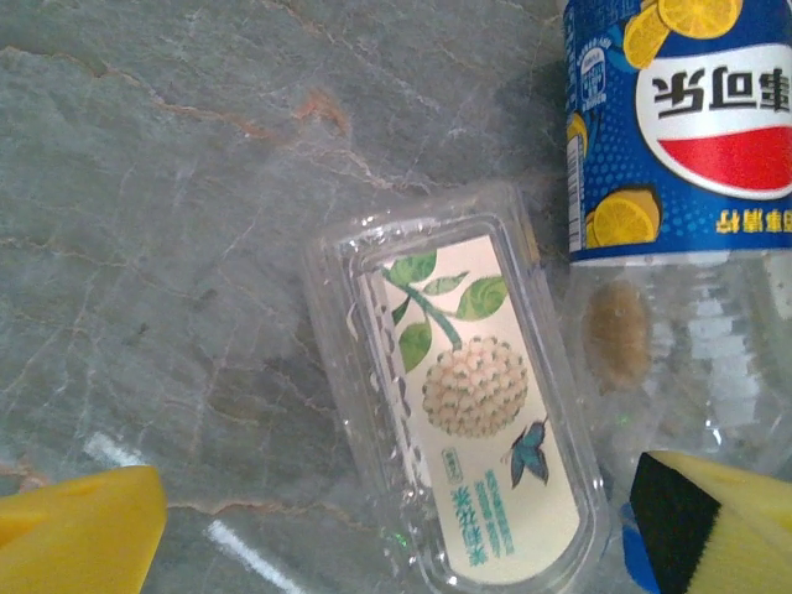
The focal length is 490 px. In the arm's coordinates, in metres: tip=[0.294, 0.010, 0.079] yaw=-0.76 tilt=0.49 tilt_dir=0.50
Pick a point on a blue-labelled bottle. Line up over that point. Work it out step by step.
Blue-labelled bottle: at (677, 322)
Where the gripper would land: (385, 454)
Gap right in the image ≈ 0.114 m
Gap up in the image ≈ 0.025 m
Image right, in the arm's axes = (cos(yaw), sin(yaw)) = (cos(-0.76), sin(-0.76)) = (0.725, -0.689)
Image up, in the arm's axes = (-sin(yaw), cos(yaw)) = (0.689, 0.725)
Move = gap right × image right + gap up × image up = 0.114 × (0.725, -0.689) + 0.025 × (0.689, 0.725) = (0.100, -0.060) m
Goal = tip + move = (0.294, 0.010) + (0.100, -0.060) = (0.394, -0.050) m
Distance to move = √(0.100² + (-0.060)²) = 0.117 m
Lined up before moving (within 0.02 m)? 0.117 ≥ 0.02, so no
